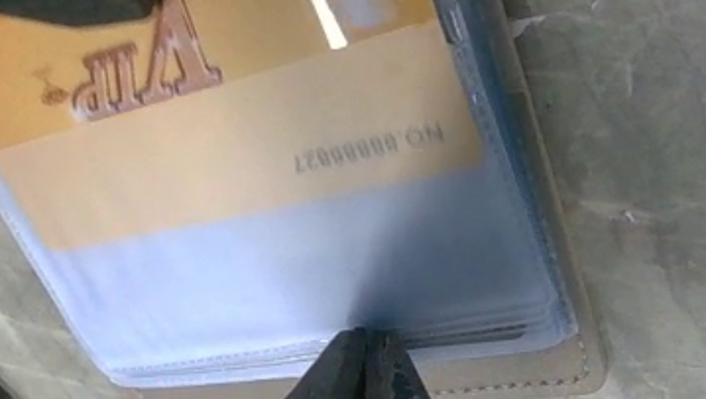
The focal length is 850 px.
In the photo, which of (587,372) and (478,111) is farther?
(587,372)

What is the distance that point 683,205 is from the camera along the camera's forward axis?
127 mm

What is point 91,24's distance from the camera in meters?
0.12

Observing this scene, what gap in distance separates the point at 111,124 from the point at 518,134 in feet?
0.21

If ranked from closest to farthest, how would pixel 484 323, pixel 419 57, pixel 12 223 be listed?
pixel 419 57, pixel 484 323, pixel 12 223

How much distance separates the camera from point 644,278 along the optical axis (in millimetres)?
136

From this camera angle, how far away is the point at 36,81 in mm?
137

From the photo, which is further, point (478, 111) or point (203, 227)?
point (203, 227)

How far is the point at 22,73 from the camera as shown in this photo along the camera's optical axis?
137 millimetres

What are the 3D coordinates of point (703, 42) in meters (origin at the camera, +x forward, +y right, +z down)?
(0.115, 0.048, -0.022)

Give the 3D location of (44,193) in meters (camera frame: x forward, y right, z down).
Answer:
(0.151, -0.053, -0.001)

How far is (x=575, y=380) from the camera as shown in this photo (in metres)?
0.15

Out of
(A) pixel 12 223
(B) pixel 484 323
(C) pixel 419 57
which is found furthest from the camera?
(A) pixel 12 223

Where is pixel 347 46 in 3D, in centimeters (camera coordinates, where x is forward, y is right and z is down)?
(11.9, -0.1, -2.1)

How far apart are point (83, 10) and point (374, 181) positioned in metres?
0.05

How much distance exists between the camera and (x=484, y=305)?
13.7 centimetres

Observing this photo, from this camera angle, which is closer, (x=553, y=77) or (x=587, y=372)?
(x=553, y=77)

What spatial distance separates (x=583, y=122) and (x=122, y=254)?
0.08 metres

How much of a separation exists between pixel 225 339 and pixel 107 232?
2.9cm

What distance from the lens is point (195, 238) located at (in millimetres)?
146

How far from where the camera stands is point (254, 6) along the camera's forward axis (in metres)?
0.12
